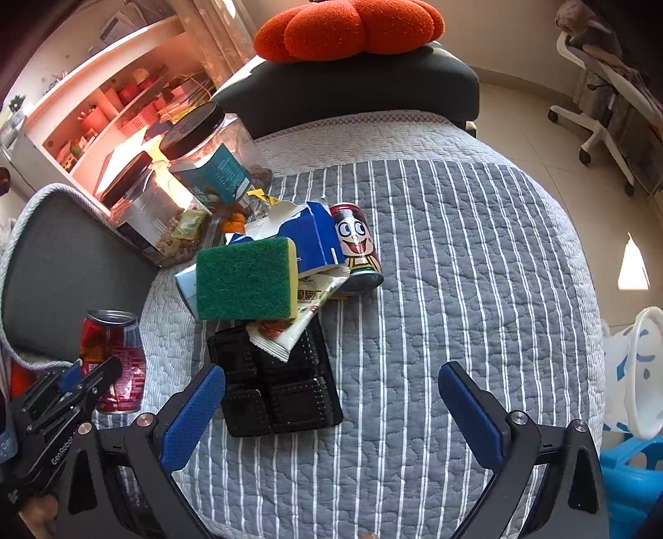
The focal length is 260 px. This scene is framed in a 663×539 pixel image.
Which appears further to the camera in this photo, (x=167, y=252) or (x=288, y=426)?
(x=167, y=252)

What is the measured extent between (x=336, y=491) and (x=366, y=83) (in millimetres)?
574

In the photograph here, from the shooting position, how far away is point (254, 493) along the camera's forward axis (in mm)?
205

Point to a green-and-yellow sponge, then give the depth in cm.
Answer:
[245,282], 18.3 cm

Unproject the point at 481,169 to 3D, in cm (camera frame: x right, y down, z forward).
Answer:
(21.2, -17.5, 29.0)

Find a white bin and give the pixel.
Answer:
(634, 373)

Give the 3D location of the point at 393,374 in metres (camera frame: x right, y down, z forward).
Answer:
(0.058, 0.079, 0.231)

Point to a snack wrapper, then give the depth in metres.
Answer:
[302,316], 0.188 metres

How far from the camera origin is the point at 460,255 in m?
0.260

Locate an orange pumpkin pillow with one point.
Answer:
(348, 25)

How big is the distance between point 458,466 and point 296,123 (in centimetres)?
57.2

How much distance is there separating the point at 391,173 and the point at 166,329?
376 millimetres

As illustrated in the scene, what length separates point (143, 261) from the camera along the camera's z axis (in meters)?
0.315

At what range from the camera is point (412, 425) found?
207 mm

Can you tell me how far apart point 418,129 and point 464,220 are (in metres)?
0.198

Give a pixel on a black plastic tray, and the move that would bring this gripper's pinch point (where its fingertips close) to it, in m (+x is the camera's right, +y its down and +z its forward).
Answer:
(273, 385), offset (-0.053, 0.045, 0.077)

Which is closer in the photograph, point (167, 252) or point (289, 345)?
point (289, 345)

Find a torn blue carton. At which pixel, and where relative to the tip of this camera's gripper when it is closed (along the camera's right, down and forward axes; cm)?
(314,236), offset (-1.6, -8.2, 8.1)

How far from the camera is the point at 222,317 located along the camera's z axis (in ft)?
0.611

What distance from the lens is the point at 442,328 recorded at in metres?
0.236

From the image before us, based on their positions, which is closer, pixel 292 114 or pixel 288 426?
pixel 288 426

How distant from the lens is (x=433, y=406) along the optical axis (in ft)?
0.689

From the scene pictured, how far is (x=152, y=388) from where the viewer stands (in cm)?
27.1
